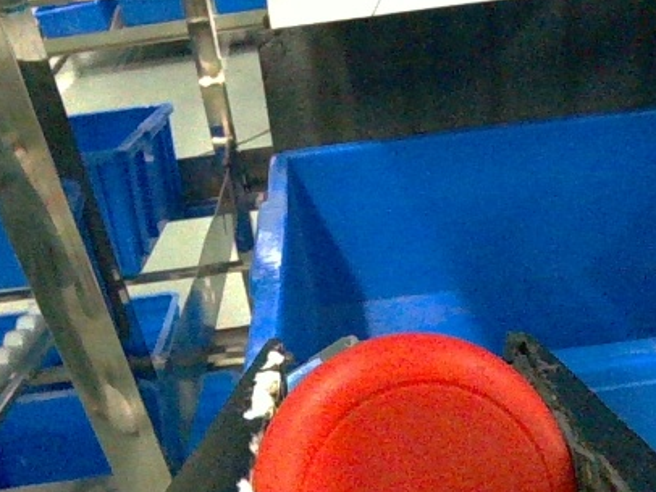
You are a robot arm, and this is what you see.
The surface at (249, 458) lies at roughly seventy-one millimetres from the camera.
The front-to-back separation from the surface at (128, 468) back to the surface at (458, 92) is one hundred fifty-four millimetres.
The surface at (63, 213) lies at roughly three hundred fourteen millimetres from the camera.
